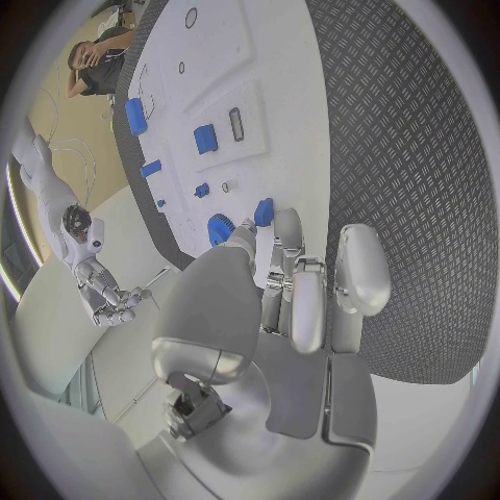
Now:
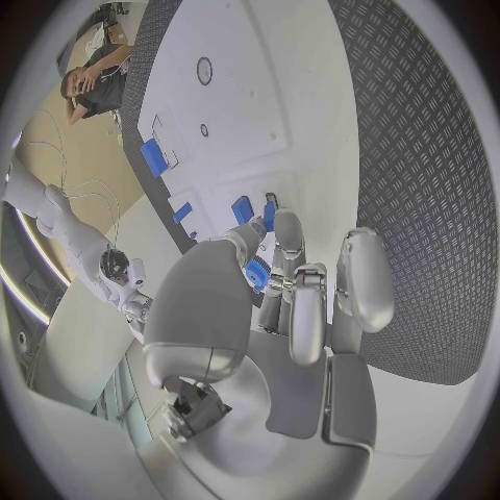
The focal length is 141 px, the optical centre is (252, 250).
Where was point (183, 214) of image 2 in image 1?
[152, 170]
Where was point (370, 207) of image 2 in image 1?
[343, 108]
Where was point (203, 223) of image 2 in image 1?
[171, 182]
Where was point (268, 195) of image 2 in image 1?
[231, 110]
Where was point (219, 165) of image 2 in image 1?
[189, 98]
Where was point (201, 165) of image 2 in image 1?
[175, 108]
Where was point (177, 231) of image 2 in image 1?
[151, 213]
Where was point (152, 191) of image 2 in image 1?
[132, 167]
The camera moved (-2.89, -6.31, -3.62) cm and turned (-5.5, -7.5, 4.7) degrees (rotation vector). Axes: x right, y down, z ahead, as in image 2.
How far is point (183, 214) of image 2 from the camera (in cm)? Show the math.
In image 1: (152, 170)
Lens distortion: too large to triangulate
Depth by eye ≈ 23.4 cm
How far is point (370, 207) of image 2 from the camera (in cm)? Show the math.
In image 1: (343, 108)
Lens distortion: too large to triangulate
Depth by eye ≈ 8.7 cm
